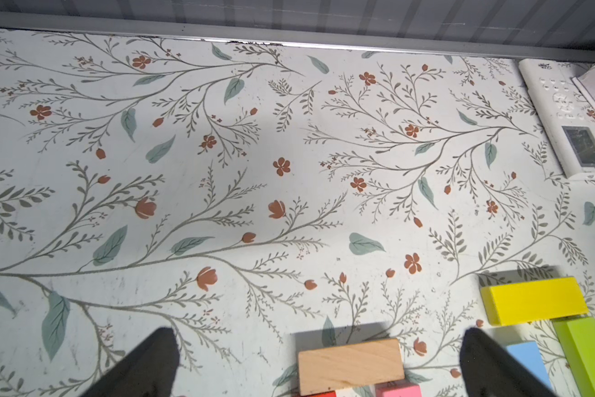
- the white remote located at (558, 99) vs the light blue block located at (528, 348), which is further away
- The white remote.
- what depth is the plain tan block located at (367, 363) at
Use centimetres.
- 21.8 cm.
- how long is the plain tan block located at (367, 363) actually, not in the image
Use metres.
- 0.075 m.
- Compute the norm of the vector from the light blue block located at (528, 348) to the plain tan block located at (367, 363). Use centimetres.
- 13.3 cm.
